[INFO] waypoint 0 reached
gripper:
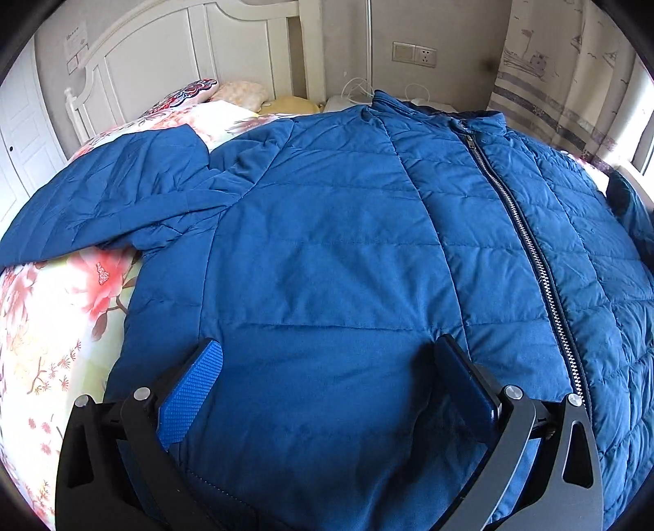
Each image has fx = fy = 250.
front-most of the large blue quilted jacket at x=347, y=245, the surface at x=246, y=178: large blue quilted jacket at x=347, y=245
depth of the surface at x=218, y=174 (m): 0.18
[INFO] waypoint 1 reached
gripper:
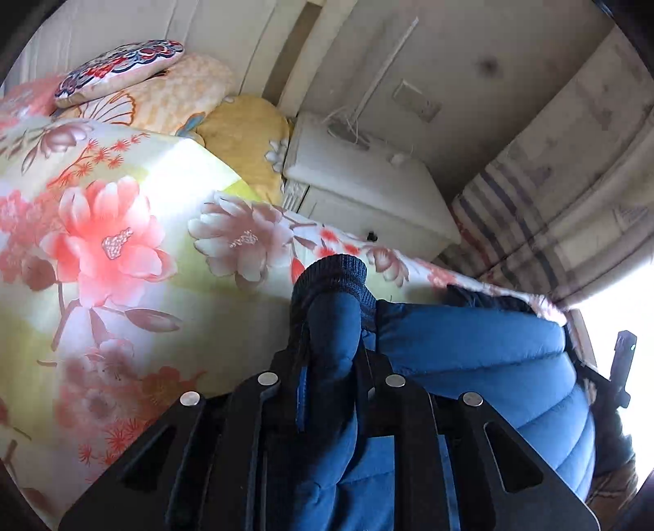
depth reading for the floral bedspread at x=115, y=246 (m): 0.10
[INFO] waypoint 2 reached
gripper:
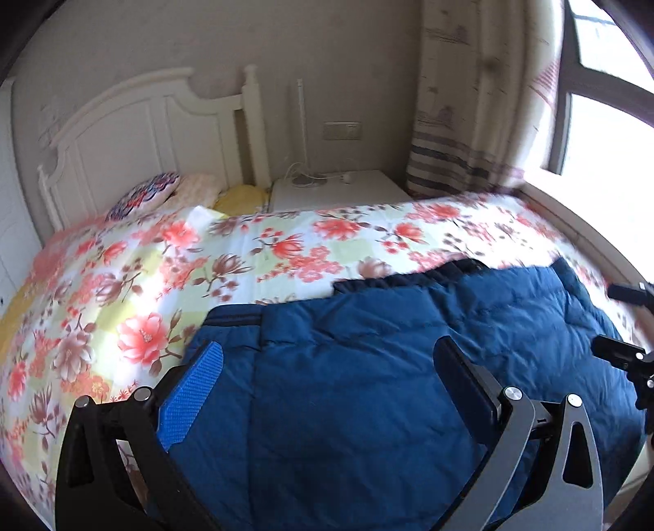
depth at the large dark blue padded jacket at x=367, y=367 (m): 0.17
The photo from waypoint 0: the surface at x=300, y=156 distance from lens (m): 0.21
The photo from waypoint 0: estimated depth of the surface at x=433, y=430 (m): 0.09
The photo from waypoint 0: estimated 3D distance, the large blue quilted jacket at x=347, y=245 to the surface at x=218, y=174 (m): 0.12
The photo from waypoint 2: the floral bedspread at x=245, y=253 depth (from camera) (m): 0.38
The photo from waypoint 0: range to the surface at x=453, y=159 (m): 0.21
